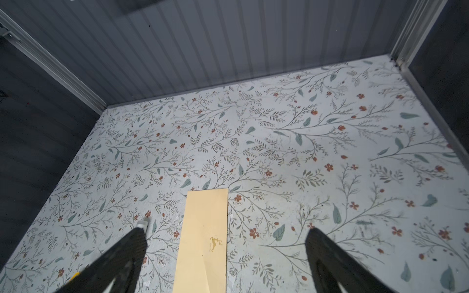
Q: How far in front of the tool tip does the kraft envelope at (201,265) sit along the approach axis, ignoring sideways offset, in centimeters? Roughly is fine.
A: 13 centimeters along the approach axis.
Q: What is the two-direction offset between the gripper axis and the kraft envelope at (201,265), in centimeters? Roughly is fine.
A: It's 5 centimeters to the left and 27 centimeters down in the gripper's frame.
